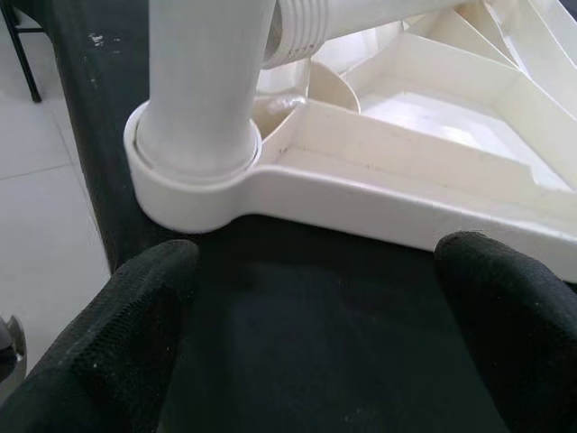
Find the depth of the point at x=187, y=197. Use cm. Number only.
14.8

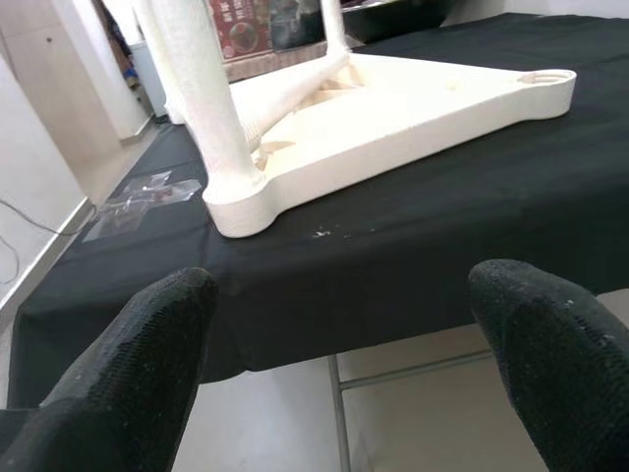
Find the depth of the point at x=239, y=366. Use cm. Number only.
30.9

